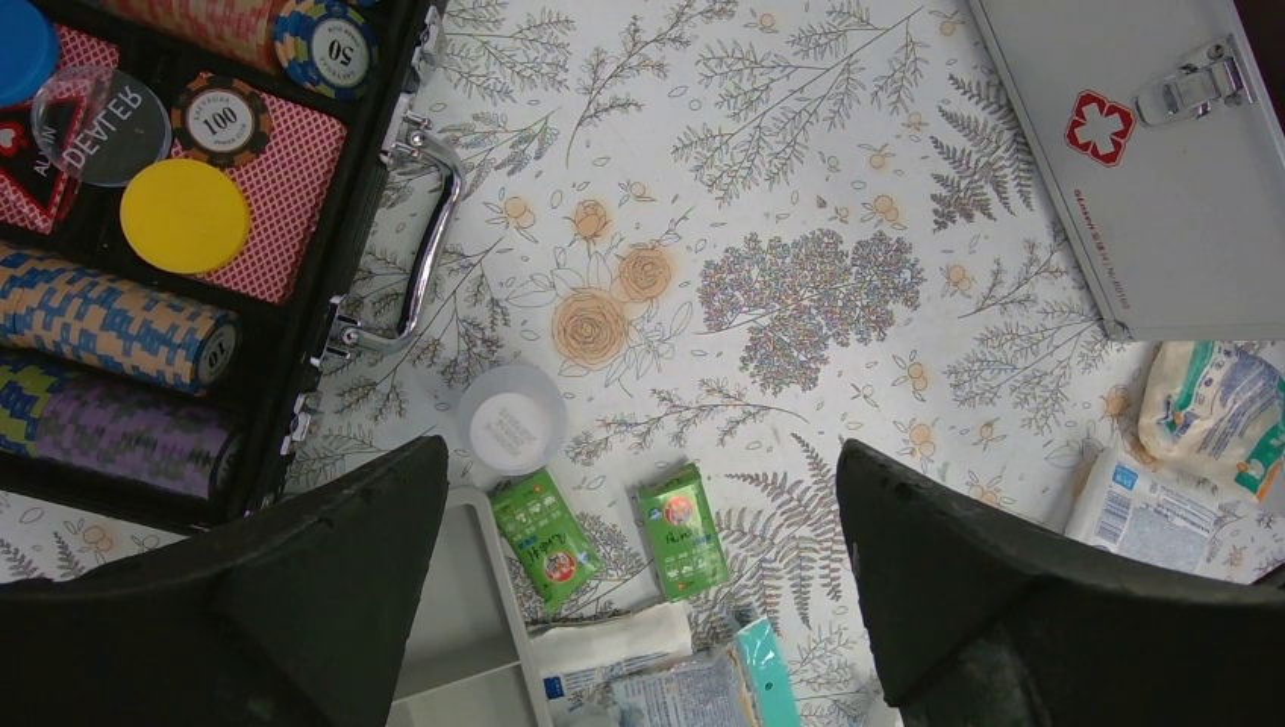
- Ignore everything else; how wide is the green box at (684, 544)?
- 0.034 metres
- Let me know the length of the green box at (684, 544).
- 0.061 metres
